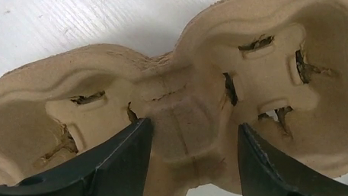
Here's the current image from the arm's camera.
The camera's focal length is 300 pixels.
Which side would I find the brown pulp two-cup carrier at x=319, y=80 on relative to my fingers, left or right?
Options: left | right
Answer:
right
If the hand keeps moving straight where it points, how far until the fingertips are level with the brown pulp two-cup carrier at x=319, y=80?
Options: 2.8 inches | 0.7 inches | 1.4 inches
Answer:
1.4 inches
